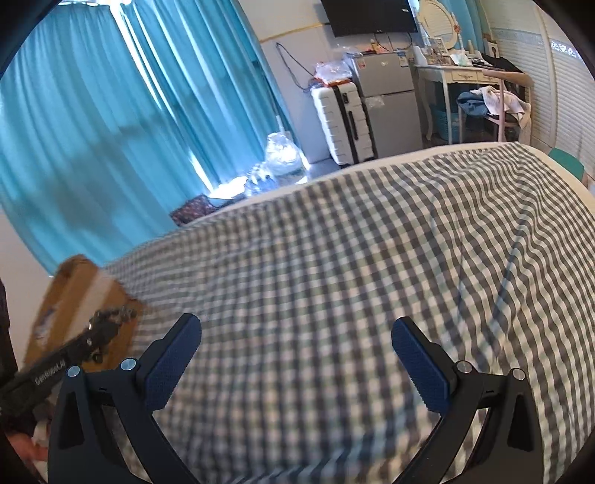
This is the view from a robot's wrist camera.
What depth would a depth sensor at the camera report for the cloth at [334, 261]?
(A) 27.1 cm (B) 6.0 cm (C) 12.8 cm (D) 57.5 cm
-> A
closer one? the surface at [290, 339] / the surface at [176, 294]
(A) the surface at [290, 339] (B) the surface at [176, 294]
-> A
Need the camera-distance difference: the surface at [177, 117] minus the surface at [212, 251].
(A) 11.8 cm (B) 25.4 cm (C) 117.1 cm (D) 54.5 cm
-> C
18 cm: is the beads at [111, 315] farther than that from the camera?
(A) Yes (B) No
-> A
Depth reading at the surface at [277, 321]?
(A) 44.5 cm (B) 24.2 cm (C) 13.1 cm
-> B
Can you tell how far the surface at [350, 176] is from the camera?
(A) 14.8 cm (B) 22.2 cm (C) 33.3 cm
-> C
